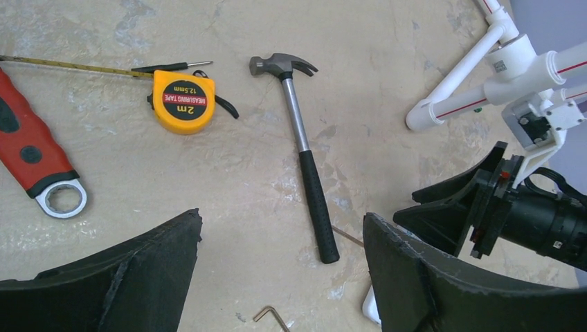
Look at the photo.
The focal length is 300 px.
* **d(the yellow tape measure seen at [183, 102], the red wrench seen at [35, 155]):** 4.7 inches
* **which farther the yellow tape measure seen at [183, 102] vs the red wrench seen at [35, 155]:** the yellow tape measure
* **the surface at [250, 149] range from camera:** 12.6 inches
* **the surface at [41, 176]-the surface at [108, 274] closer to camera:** the surface at [108, 274]
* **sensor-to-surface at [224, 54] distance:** 12.9 inches
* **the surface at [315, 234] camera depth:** 13.2 inches
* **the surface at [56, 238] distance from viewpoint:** 9.2 inches
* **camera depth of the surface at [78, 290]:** 2.5 inches
